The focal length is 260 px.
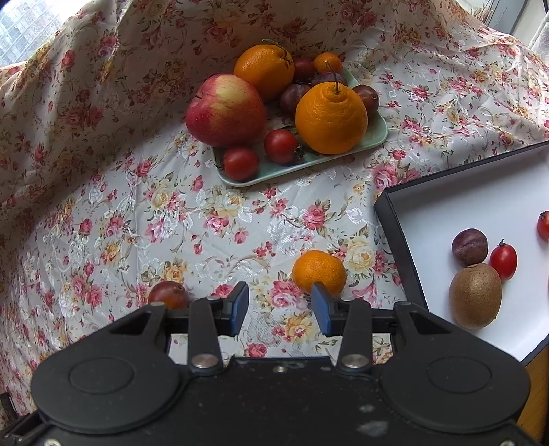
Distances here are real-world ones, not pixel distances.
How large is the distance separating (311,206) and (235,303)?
15.2cm

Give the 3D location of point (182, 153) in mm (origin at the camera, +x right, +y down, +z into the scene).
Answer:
(-114, -82, 269)

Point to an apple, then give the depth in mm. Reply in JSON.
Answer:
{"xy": [226, 110], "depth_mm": 199}

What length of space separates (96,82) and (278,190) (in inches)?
9.81

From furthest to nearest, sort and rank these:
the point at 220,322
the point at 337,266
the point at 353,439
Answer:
the point at 337,266 > the point at 220,322 > the point at 353,439

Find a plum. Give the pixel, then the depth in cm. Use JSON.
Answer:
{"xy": [469, 247], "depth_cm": 18.2}

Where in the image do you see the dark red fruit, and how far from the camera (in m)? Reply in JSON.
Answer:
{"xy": [168, 294], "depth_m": 0.196}

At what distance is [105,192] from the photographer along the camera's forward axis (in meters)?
0.266

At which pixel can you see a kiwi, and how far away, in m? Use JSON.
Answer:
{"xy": [475, 295], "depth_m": 0.158}

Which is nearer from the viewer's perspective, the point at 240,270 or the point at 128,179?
the point at 240,270

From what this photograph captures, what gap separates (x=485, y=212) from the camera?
21.4cm

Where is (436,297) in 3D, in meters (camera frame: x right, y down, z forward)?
(0.143, 0.067, 0.199)

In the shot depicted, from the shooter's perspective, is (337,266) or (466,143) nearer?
(337,266)

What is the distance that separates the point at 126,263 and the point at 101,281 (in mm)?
43

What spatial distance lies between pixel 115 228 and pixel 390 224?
0.285 meters

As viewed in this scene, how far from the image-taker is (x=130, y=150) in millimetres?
283

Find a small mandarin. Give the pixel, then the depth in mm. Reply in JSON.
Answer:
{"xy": [319, 273], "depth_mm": 180}

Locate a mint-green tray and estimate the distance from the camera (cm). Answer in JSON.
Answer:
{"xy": [261, 177], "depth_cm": 24.8}

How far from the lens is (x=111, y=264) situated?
237 millimetres

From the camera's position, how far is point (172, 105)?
278 mm

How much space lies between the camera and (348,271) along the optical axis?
21.7cm

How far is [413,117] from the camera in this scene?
258 millimetres

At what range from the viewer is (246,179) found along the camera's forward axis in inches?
9.78
